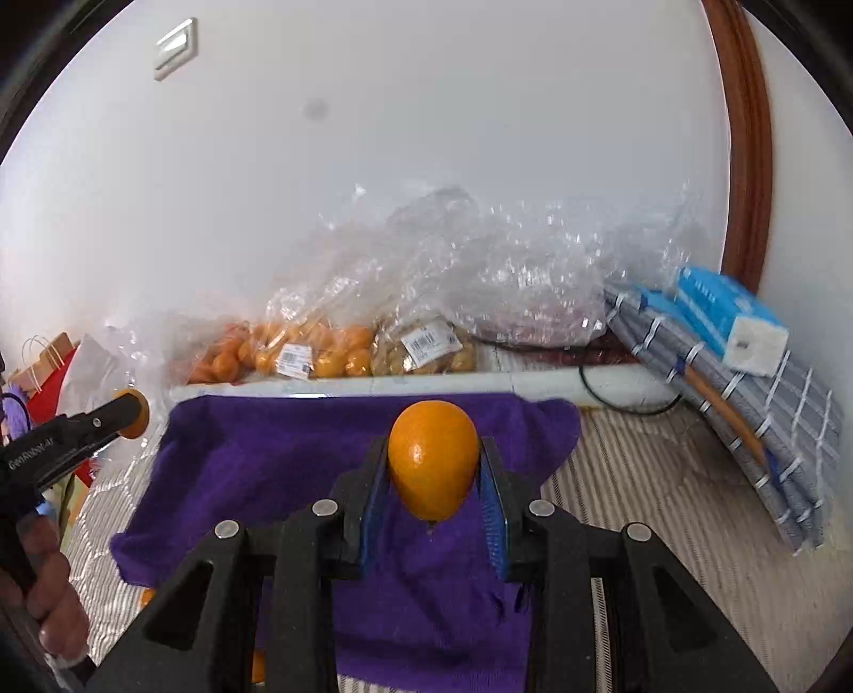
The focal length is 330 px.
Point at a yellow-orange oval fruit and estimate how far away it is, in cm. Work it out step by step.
Pixel: (433, 443)
Endpoints: (388, 461), (477, 461)
Size in pixels = 477 - 388 = 89 px
Physical size ≈ 2.9 cm
Depth = focal length × physical size / size in pixels = 330 × 2.9 / 89 = 10.8 cm
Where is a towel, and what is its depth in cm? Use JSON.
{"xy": [431, 619], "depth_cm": 14.9}
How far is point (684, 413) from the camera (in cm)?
24.6
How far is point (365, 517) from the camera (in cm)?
7.5
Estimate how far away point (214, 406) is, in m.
0.29
